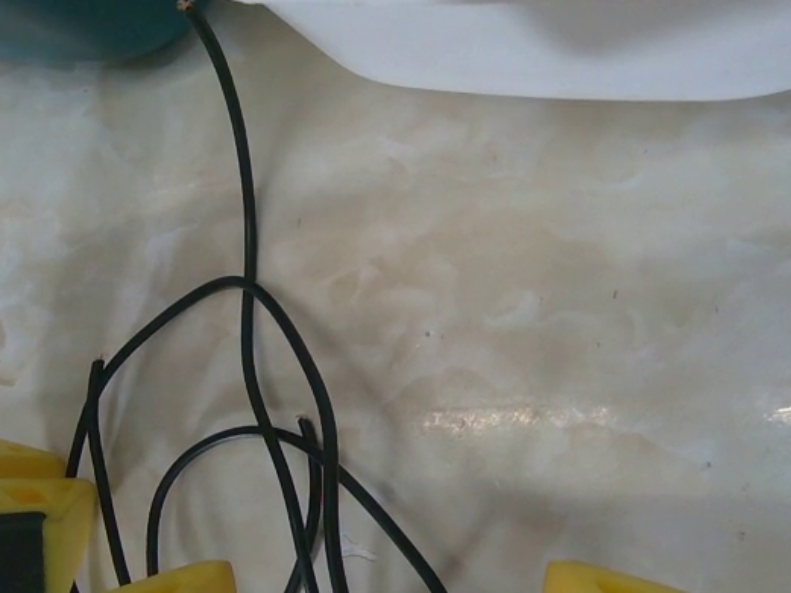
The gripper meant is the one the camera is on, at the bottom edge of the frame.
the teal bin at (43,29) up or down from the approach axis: up
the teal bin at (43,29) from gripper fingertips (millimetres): 169
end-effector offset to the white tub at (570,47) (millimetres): 30 to the right, 77 up, 43 forward
